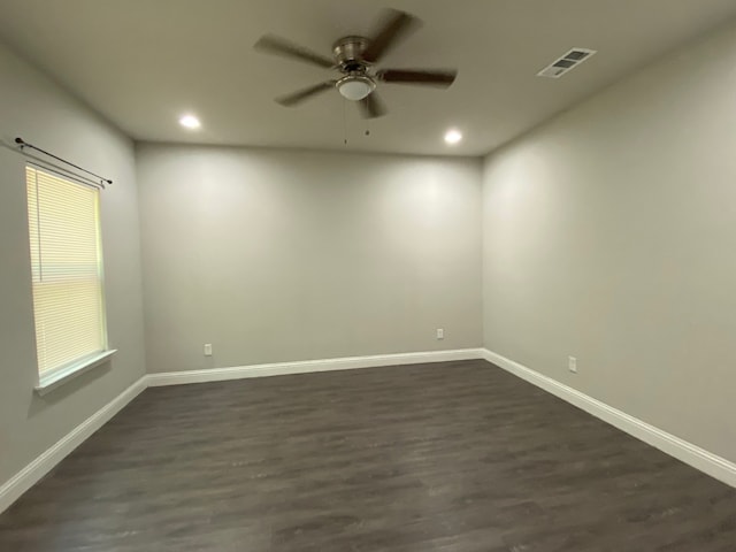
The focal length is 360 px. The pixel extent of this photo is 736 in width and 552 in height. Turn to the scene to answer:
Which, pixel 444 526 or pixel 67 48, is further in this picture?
pixel 67 48

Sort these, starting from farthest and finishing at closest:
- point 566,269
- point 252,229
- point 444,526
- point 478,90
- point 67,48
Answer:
point 252,229 → point 566,269 → point 478,90 → point 67,48 → point 444,526

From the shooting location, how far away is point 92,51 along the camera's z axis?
2.19 m

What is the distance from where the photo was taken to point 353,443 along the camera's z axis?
103 inches

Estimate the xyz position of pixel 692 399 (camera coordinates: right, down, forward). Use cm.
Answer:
(206, 78, 230)

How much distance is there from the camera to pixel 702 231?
221 centimetres

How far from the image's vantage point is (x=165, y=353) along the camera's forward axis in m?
3.95

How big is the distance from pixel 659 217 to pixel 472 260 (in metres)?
2.33

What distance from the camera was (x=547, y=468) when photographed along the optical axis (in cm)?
225

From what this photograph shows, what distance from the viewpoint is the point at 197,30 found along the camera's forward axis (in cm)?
201

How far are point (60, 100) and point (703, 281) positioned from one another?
175 inches

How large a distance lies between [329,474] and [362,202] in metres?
3.01

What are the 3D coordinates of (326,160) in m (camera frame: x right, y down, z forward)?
(-0.49, -1.36, 4.27)

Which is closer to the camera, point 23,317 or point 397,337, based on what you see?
point 23,317

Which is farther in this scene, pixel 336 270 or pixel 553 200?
pixel 336 270

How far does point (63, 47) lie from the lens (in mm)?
2150

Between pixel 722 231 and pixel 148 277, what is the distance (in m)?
4.76

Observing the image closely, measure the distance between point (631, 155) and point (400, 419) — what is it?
2.66m

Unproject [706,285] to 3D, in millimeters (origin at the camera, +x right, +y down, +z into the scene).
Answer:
(2054, 59, 2201)

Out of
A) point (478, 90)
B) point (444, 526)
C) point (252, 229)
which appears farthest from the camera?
point (252, 229)

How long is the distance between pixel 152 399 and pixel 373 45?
3593 millimetres

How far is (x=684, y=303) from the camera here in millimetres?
2328

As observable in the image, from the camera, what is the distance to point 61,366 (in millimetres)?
2580
